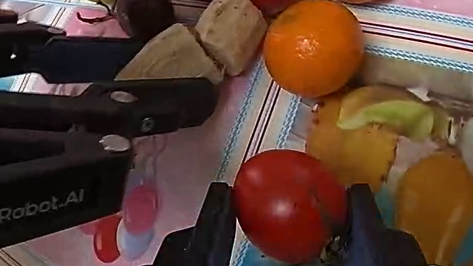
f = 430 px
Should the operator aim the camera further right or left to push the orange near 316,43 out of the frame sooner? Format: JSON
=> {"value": "left"}
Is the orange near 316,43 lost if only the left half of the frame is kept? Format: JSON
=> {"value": "yes"}
